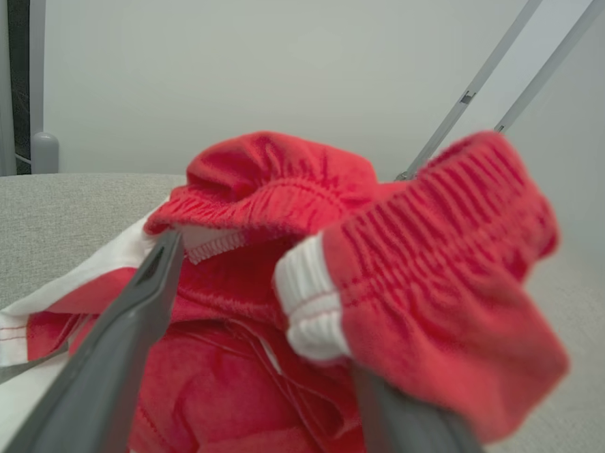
Q: Okay, the spot at (591, 374) versus the spot at (130, 211): which one's closer to the camera?
A: the spot at (130, 211)
Q: the depth at the spot at (327, 65)? Roughly is fine.
A: approximately 676 mm
Q: Along the viewing direction, how far away is the spot at (392, 1)? Roughly is fine.
A: approximately 652 mm
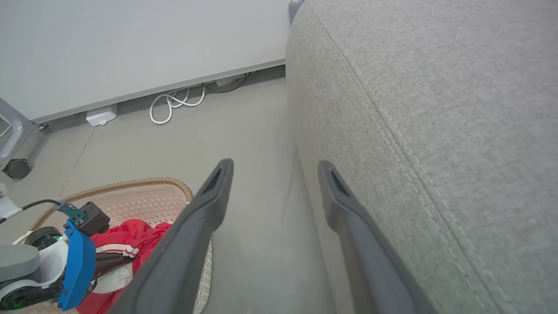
Q: Okay, the small white box at pixel (101, 117) versus the basket at pixel (131, 196): which one's closer to the camera?
A: the basket
Q: the depth at the spot at (334, 141)? Roughly is fine.
A: approximately 178 mm
Q: Along the viewing direction, how far away is the seat at pixel (436, 131)? Roughly is fine.
A: approximately 116 mm
